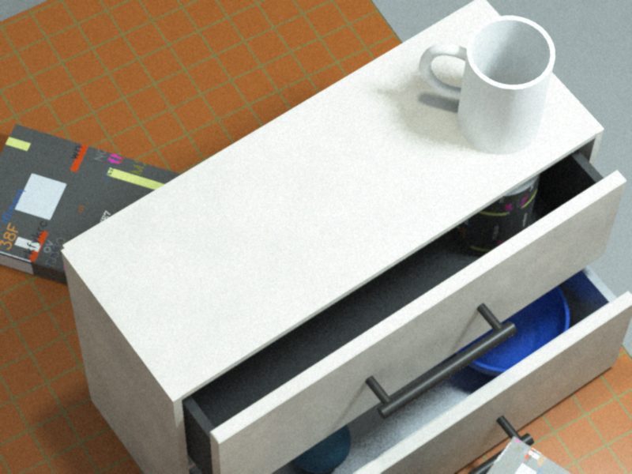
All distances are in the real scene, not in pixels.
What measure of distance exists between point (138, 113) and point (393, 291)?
1.286ft

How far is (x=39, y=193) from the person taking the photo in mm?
1880

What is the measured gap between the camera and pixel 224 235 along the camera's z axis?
156.6 centimetres

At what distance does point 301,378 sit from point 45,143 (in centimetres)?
50.3

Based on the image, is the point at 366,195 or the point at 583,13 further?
the point at 583,13

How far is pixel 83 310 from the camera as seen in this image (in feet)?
5.28

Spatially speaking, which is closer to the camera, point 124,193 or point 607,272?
point 124,193

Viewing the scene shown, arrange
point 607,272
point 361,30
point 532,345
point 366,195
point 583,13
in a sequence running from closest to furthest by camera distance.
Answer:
point 366,195, point 532,345, point 361,30, point 607,272, point 583,13

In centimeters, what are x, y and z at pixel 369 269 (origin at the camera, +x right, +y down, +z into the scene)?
(4.2, 2.6, 155.3)

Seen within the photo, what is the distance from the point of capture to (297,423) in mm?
1563

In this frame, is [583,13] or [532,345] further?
[583,13]

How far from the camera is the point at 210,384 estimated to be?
5.419ft

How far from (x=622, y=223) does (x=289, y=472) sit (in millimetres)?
1128

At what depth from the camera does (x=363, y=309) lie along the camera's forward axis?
5.538 feet

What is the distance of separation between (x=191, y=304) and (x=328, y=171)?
0.16 meters

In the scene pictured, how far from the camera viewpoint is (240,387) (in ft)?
5.42

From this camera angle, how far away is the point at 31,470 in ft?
5.81

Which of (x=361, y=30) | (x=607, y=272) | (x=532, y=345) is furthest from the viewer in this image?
(x=607, y=272)

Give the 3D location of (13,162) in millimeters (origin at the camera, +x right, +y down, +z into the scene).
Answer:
(-290, -71, 1896)

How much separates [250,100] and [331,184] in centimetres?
39.4

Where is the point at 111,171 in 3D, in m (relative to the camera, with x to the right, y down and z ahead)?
(-0.195, -0.062, 1.893)

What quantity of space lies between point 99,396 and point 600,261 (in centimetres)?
114.9

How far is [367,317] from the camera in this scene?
168.4cm
